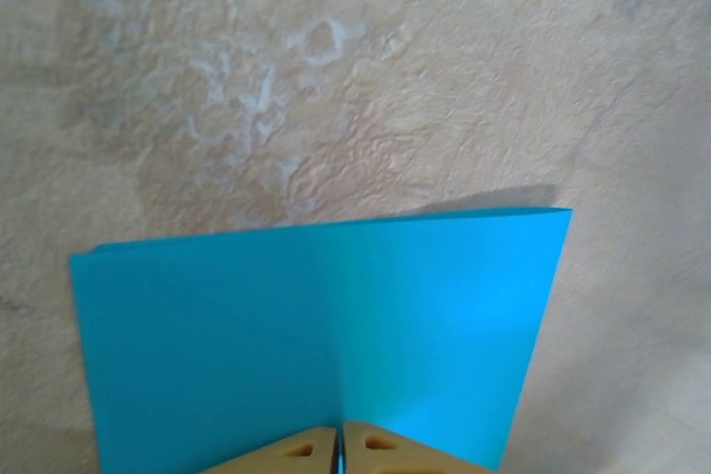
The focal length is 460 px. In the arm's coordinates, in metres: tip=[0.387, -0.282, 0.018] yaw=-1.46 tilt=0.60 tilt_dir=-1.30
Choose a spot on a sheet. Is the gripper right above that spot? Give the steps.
Sheet: at (313, 337)
Where the gripper would land: (335, 441)
Gap right in the picture ~ -0.006 m
Gap up in the picture ~ 0.027 m
Picture right, in the arm's axes = (cos(yaw), sin(yaw)) = (cos(-1.46), sin(-1.46)) = (0.111, -0.994)
Picture up, in the arm's axes = (-sin(yaw), cos(yaw)) = (0.994, 0.111)
Move = gap right * picture right + gap up * picture up = -0.006 * (0.111, -0.994) + 0.027 * (0.994, 0.111) = (0.026, 0.009) m
New position = tip + move = (0.387, -0.282) + (0.026, 0.009) = (0.413, -0.273) m
Length of the move = sqrt(0.026**2 + 0.009**2) = 0.028 m
Lined up (within 0.02 m)? 0.028 >= 0.02, so no
